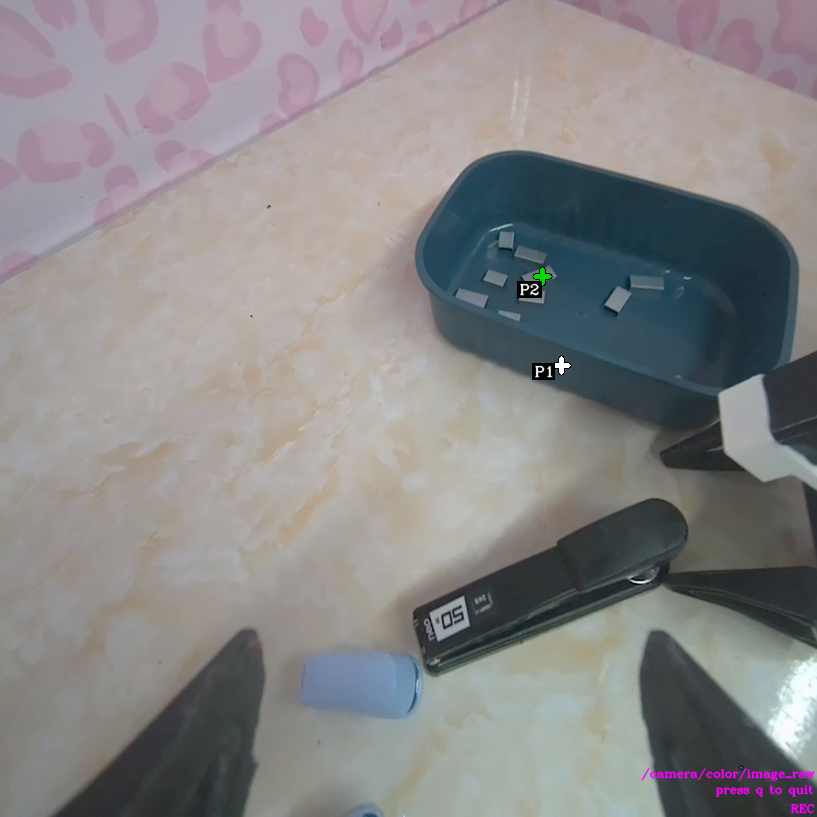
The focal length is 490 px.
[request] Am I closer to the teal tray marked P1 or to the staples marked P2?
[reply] The teal tray
